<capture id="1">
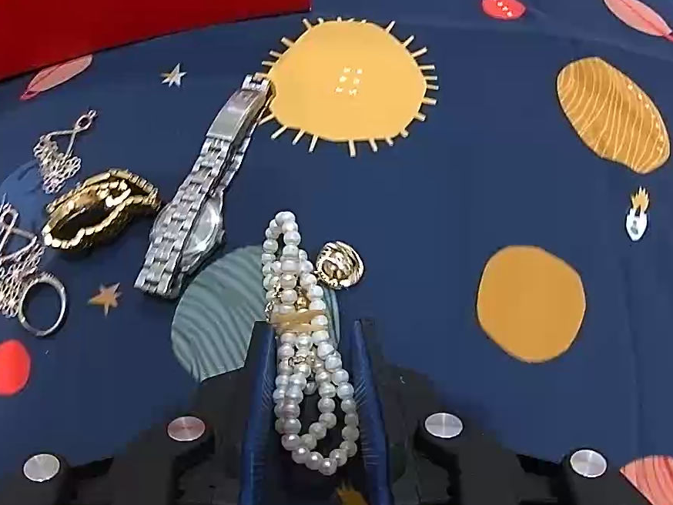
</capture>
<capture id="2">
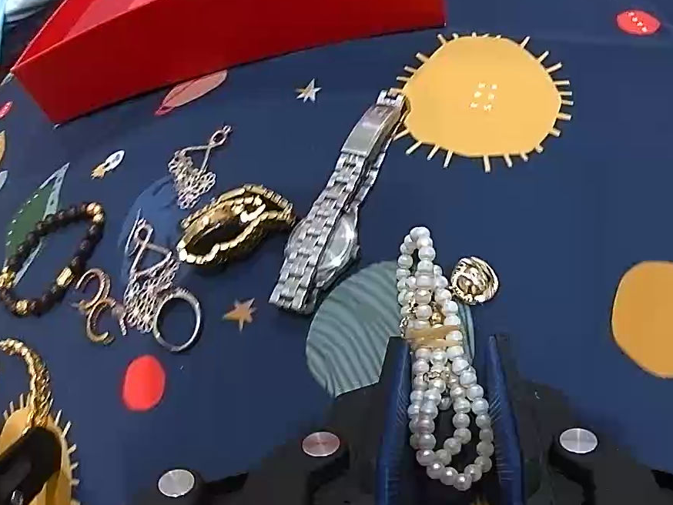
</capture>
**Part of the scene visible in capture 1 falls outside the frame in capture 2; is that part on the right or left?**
right

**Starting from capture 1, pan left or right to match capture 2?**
left

